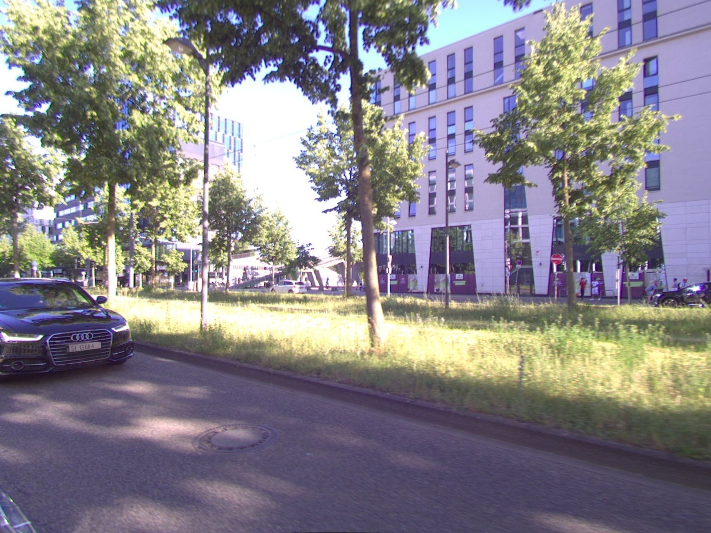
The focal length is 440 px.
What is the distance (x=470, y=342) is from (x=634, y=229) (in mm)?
19878

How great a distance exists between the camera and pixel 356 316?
1490 centimetres

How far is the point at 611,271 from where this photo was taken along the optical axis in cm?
3659

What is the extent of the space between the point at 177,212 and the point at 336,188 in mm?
17884

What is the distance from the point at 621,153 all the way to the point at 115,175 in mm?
16064

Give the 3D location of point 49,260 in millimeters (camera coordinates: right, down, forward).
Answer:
(-53923, -1131, 76048)

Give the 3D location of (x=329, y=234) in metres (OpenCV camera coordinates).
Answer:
(-2.15, -2.64, 37.01)

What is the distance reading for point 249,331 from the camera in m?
8.86

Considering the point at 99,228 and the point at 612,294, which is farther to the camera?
the point at 99,228

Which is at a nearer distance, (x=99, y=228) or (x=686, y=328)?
(x=686, y=328)

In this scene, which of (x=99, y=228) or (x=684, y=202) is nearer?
(x=684, y=202)

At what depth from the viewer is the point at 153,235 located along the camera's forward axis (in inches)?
1370

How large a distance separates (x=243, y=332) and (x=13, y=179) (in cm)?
1664

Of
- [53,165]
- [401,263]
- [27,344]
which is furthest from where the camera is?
[401,263]

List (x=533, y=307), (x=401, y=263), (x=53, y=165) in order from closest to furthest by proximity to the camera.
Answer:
1. (x=533, y=307)
2. (x=53, y=165)
3. (x=401, y=263)

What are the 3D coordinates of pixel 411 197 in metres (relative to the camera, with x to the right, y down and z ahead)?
(2.53, -3.06, 20.26)

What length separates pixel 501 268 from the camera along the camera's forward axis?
1667 inches

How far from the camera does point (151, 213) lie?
3633 cm

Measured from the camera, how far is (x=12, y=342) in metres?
6.39

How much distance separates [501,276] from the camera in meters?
42.3

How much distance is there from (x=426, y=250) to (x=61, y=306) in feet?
136

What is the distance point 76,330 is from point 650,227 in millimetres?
26293

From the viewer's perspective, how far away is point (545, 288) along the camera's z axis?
1567 inches
